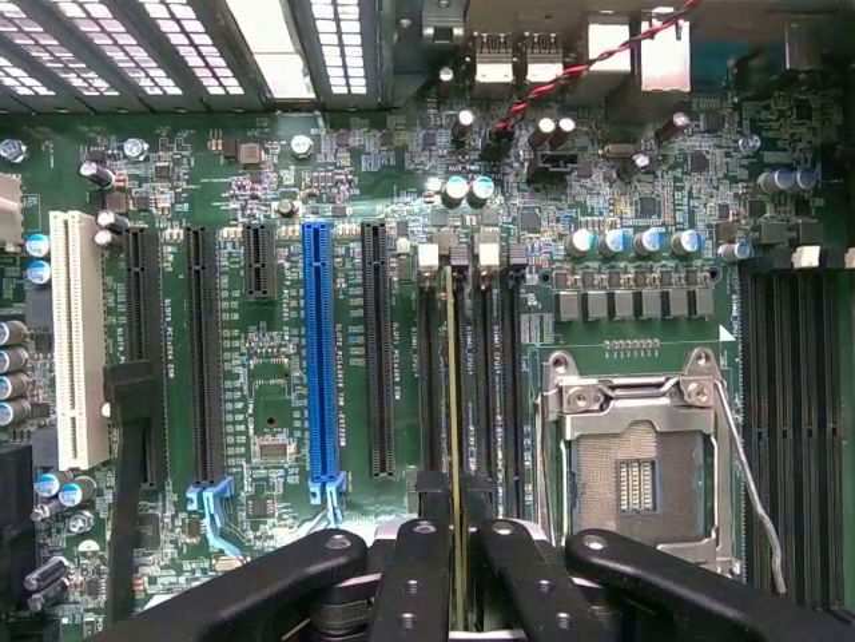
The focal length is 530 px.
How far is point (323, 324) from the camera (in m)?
0.185
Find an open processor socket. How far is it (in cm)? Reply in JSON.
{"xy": [640, 468], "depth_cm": 19.9}
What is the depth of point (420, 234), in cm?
19.5
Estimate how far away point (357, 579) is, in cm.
9.5
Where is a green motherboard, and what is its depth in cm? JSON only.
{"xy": [269, 175], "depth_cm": 19.1}
